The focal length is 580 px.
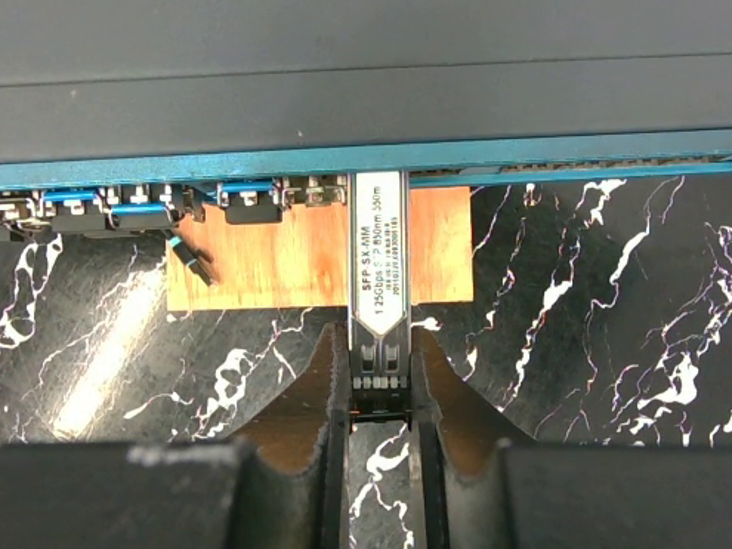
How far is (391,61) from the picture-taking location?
0.118 meters

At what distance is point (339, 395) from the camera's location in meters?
0.099

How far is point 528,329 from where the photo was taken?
441 millimetres

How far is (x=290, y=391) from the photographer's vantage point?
4.01 inches

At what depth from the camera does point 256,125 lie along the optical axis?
11.8 cm

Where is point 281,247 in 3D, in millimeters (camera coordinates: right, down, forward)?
(-61, -19, 422)

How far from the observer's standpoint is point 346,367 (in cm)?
11.6

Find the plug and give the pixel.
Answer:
[379,250]

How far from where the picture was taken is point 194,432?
1.418 feet

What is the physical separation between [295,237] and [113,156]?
0.995 feet

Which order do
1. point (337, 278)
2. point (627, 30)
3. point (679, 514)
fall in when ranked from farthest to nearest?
point (337, 278) → point (627, 30) → point (679, 514)

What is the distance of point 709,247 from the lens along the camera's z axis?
44.5cm

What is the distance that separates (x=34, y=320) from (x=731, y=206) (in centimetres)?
54.0

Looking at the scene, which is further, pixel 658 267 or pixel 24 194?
pixel 658 267

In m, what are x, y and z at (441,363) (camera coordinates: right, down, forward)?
(0.015, 0.018, 0.116)

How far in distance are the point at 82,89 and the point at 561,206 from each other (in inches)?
15.19

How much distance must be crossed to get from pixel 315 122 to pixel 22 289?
0.395m

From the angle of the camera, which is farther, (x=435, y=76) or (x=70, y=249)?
(x=70, y=249)
